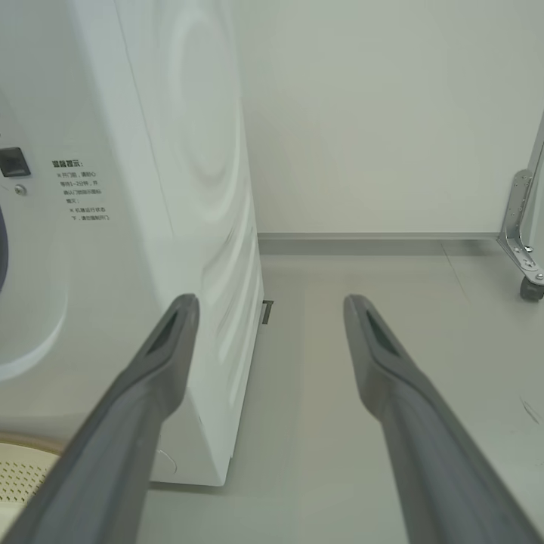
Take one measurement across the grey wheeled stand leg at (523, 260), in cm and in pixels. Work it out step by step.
Real span: about 26.9 cm
Opposite edges: (512, 187), (530, 300)
Apparent span = sqrt((530 - 512)^2 + (300 - 187)^2) = 114 px
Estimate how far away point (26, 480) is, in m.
0.51
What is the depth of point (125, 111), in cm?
26.2
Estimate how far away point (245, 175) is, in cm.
69.9
